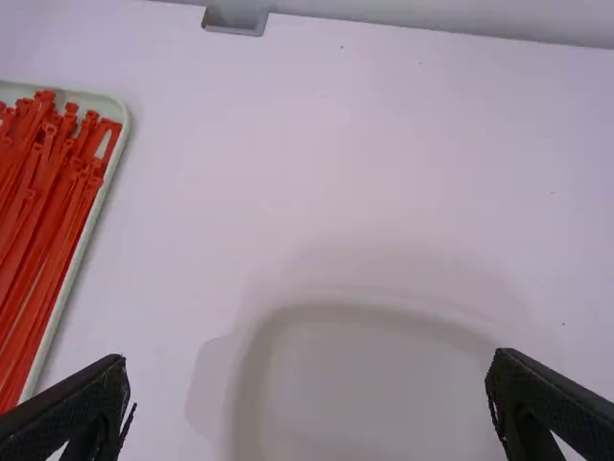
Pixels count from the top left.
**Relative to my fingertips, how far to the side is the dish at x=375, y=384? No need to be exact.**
The side offset from the fingertips to the dish at x=375, y=384 works out to 0.05m to the right.

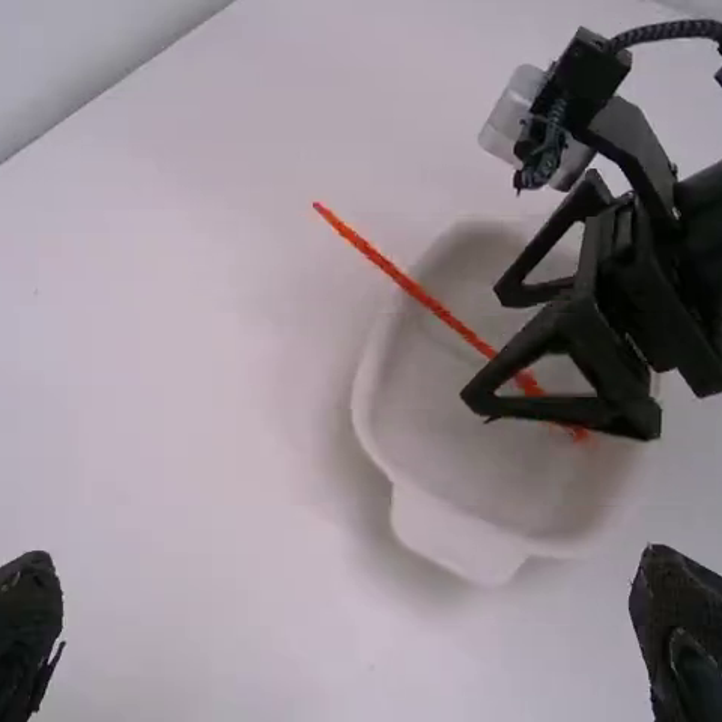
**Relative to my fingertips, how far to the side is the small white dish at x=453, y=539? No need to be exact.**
The side offset from the fingertips to the small white dish at x=453, y=539 works out to 0.05m to the right.

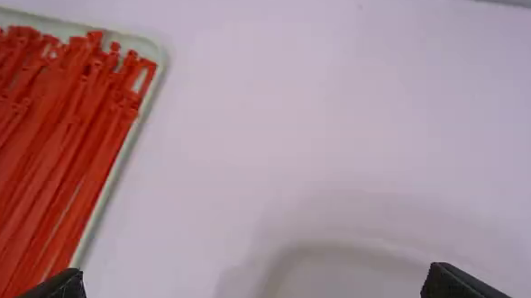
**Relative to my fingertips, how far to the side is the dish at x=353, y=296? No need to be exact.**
The side offset from the fingertips to the dish at x=353, y=296 works out to 0.08m to the right.

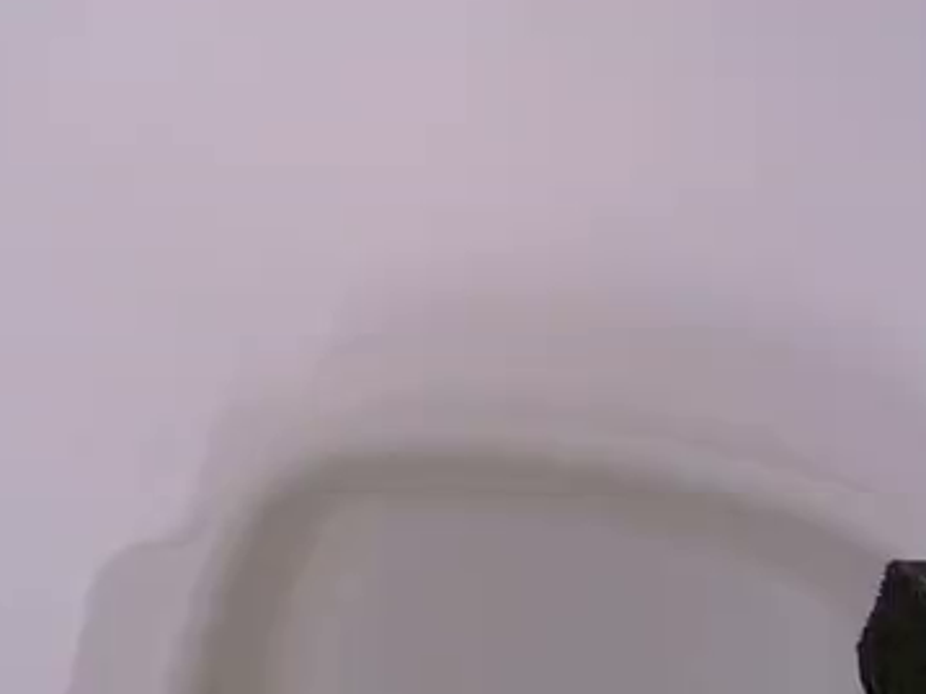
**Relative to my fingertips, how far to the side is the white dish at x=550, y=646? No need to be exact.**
The side offset from the fingertips to the white dish at x=550, y=646 works out to 0.04m to the right.

